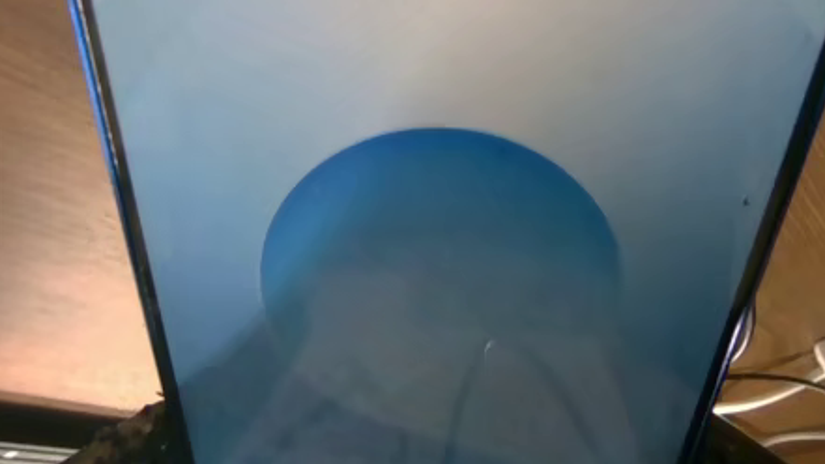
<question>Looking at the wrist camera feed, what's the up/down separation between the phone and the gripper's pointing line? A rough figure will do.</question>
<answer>6 cm up</answer>
